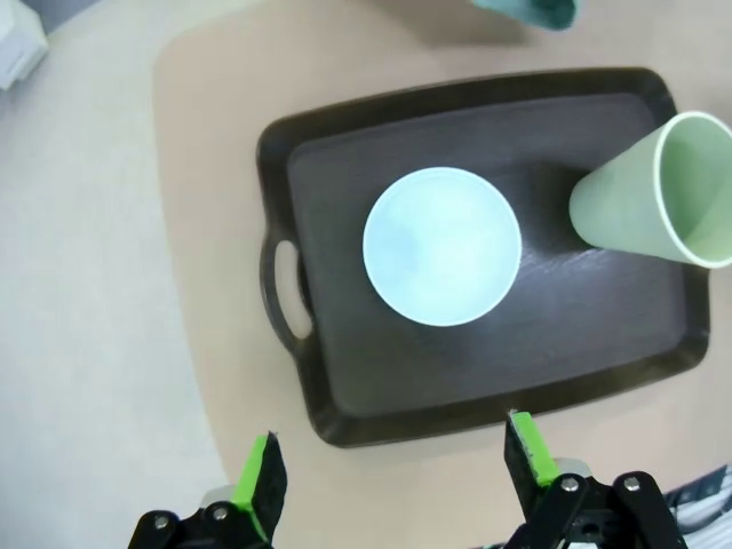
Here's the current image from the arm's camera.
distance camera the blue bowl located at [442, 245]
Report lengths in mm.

335mm.

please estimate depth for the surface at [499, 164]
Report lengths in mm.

343mm.

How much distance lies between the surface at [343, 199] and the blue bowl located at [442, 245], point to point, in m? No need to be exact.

0.09m.

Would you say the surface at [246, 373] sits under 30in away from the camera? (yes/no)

Yes.

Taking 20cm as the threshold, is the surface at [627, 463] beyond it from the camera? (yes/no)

Yes.

